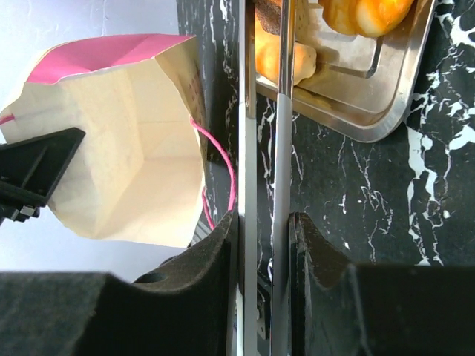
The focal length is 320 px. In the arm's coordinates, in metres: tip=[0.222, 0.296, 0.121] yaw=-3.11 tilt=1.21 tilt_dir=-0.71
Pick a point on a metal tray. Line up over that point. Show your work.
Metal tray: pixel (355, 96)
Spot straight below the gripper: (420, 193)
Error right in the picture ≈ -0.059 m
Error up in the picture ≈ 0.061 m
Picture right, in the arm's axes = (cos(yaw), sin(yaw)) = (cos(-3.11), sin(-3.11)) = (-1.000, -0.032)
Picture up, in the arm's axes = (-sin(yaw), cos(yaw)) = (0.032, -1.000)
Move = error right × picture right + error up × picture up = -0.059 × (-1.000, -0.032) + 0.061 × (0.032, -1.000) = (0.061, -0.059) m
New position = tip + move = (0.222, 0.296) + (0.061, -0.059) = (0.283, 0.237) m
Distance to move = √(0.061² + (-0.059)²) = 0.085 m
Lined up before moving (within 0.02 m)? 0.085 ≥ 0.02, so no
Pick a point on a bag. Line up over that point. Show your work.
Bag: pixel (113, 85)
Spot straight below the gripper: (420, 193)
Error right in the picture ≈ -0.268 m
Error up in the picture ≈ 0.080 m
Picture right, in the arm's axes = (cos(yaw), sin(yaw)) = (cos(-3.11), sin(-3.11)) = (-1.000, -0.032)
Picture up, in the arm's axes = (-sin(yaw), cos(yaw)) = (0.032, -1.000)
Move = error right × picture right + error up × picture up = -0.268 × (-1.000, -0.032) + 0.080 × (0.032, -1.000) = (0.271, -0.071) m
New position = tip + move = (0.222, 0.296) + (0.271, -0.071) = (0.493, 0.225) m
Distance to move = √(0.271² + (-0.071)²) = 0.280 m
Lined up before moving (within 0.02 m)? 0.280 ≥ 0.02, so no
